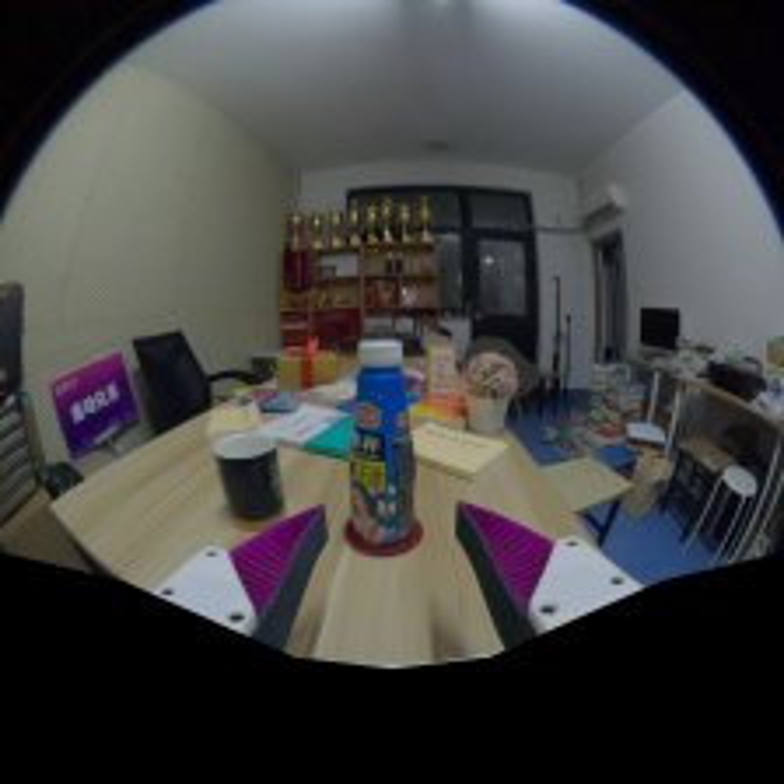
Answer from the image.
Query: Could a parallel gripper set to 4.7 in close around the bottle at pixel 383,446?
Result: Yes.
